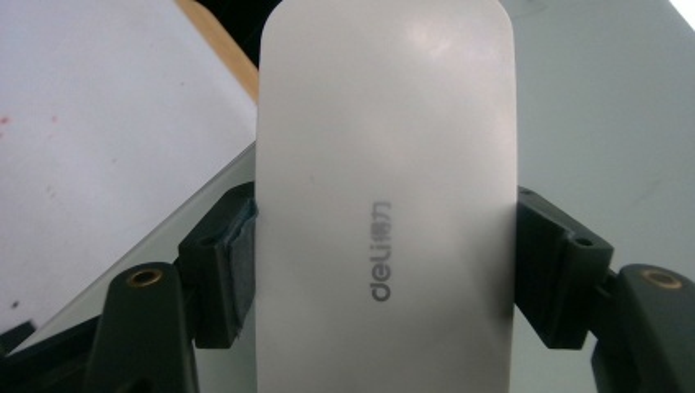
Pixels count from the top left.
### i need the depth for the eraser near (x=386, y=164)
Measure in cm. Format: JSON
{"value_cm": 8.5}

### How far is pixel (x=217, y=223) from me, looking through this camera (cm)? Format: JSON
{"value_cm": 7.5}

### how far away is pixel (x=89, y=84) from the camera in this shot
Measure in cm. Format: JSON
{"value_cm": 24.8}

